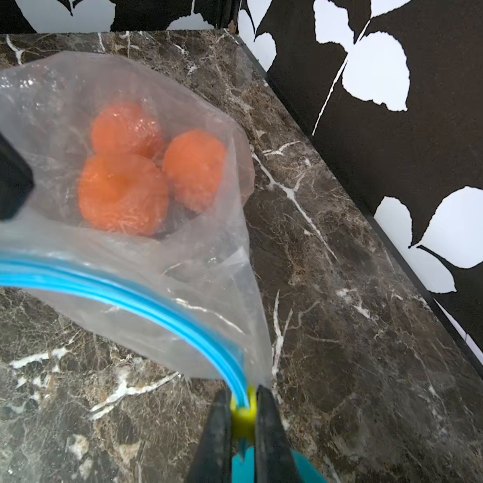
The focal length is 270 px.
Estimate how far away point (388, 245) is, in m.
0.36
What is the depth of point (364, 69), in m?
0.35
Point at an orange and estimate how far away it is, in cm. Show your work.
Location: (122, 185)
Opposite edges: (120, 232), (126, 154)
Span in pixels = √((126 − 120)² + (232 − 154)²) = 78 px
Physical span ≈ 6.6 cm
Distance = focal length × physical span / span in pixels = 270 × 6.6 / 78 = 22.8 cm
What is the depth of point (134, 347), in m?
0.23
